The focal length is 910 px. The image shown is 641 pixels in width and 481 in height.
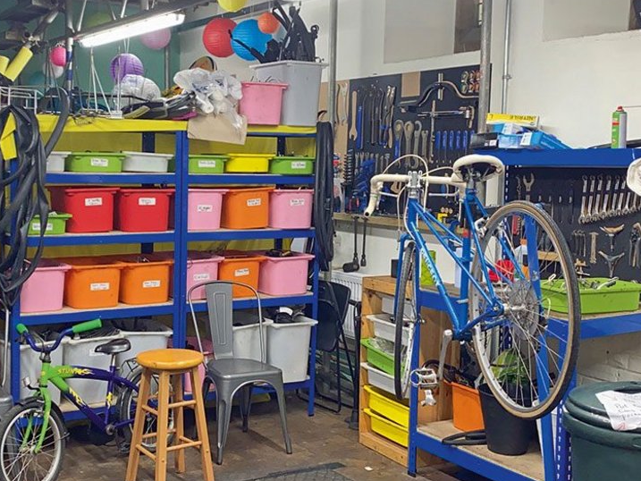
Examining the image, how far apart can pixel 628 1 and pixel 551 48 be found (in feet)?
1.76

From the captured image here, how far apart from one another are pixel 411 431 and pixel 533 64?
6.71ft

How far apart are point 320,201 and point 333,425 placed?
1398 mm

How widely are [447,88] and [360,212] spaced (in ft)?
3.59

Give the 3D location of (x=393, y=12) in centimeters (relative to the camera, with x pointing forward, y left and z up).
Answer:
(613, -48, 152)

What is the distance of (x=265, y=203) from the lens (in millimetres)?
5646

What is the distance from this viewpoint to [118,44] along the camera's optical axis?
27.9 feet

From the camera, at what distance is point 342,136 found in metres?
6.48

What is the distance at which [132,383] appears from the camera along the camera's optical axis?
481 centimetres

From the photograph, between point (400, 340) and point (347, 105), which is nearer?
point (400, 340)

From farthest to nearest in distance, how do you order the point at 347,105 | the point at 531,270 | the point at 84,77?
1. the point at 84,77
2. the point at 347,105
3. the point at 531,270

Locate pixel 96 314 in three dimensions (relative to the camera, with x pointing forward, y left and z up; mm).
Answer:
(4997, 1251, -414)

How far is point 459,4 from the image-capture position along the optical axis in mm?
5877

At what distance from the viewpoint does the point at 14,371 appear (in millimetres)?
4710

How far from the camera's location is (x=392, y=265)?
5558mm

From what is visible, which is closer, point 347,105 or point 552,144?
point 552,144

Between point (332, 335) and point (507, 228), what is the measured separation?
1.89m

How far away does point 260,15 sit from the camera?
5.85 meters

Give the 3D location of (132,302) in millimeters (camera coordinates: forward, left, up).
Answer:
(5182, 1086, -360)

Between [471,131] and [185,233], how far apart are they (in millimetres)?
1772

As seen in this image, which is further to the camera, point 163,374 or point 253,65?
point 253,65

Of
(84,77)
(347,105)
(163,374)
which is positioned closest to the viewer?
(163,374)

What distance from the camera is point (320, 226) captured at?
5794 mm
